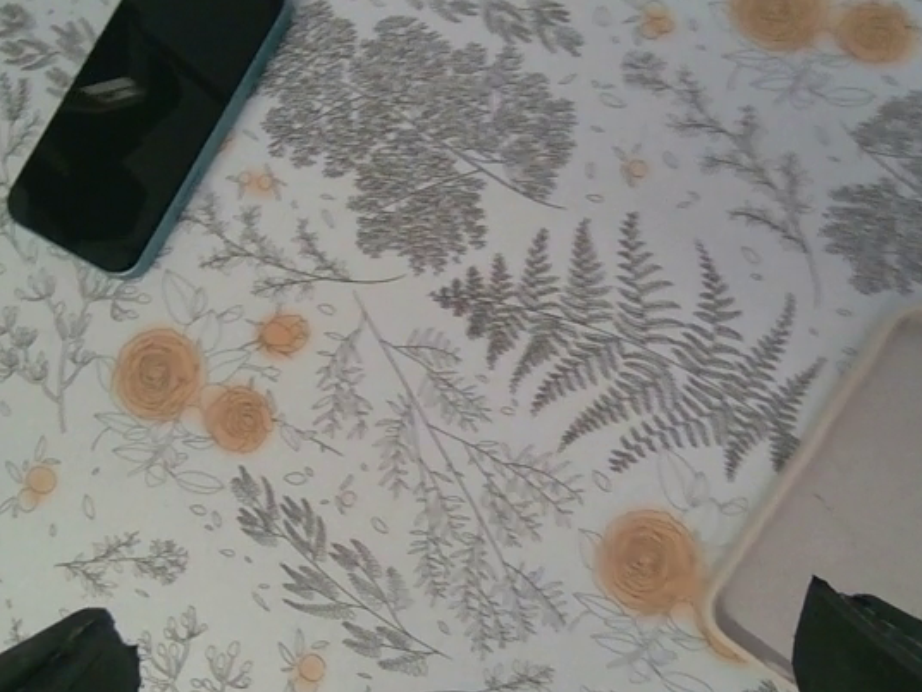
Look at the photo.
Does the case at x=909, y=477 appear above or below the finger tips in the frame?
The case at x=909, y=477 appears above the finger tips in the frame.
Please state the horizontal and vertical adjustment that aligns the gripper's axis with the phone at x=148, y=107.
Move 14.4 cm to the left and 4.3 cm up.
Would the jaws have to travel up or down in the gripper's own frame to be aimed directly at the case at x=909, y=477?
In the gripper's frame, the vertical direction toward the case at x=909, y=477 is down.
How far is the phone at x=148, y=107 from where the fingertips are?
It's 30.0 cm.
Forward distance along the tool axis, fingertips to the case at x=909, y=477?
It's 17.4 cm.
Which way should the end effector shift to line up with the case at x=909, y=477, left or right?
My answer: right.
